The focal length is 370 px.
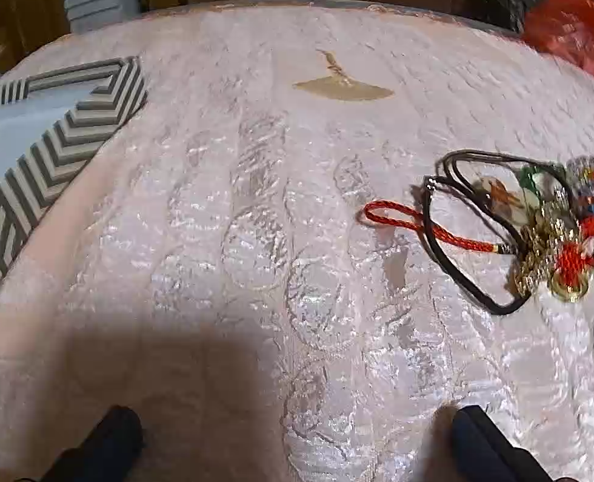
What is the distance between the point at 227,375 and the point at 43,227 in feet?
0.433

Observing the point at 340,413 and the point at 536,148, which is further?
the point at 536,148

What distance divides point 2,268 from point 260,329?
13.2 cm

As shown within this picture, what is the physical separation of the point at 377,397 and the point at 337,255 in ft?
0.197

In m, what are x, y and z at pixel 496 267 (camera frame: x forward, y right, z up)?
(0.148, 0.088, -0.009)

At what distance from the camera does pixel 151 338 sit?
12.3cm

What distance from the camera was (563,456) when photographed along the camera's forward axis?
90 mm

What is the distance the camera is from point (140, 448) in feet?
0.310

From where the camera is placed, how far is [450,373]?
0.115 metres

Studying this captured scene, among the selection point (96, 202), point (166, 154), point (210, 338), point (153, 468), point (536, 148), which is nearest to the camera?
point (153, 468)

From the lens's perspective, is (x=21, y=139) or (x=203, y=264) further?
(x=21, y=139)

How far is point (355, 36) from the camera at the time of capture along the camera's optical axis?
361mm

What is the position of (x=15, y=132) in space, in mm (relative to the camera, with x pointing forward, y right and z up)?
(242, -236, 104)

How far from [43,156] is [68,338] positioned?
10.0cm

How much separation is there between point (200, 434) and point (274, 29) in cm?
40.7

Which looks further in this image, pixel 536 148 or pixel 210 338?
pixel 536 148

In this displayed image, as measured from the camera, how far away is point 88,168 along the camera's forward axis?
197mm

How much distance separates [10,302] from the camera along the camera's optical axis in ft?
0.433

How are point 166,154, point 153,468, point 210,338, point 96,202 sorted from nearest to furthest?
point 153,468 → point 210,338 → point 96,202 → point 166,154

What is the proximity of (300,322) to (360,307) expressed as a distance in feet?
0.075

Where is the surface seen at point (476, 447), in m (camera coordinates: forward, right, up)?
(0.082, 0.050, -0.055)

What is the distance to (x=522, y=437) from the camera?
9.7 cm

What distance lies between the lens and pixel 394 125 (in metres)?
0.225
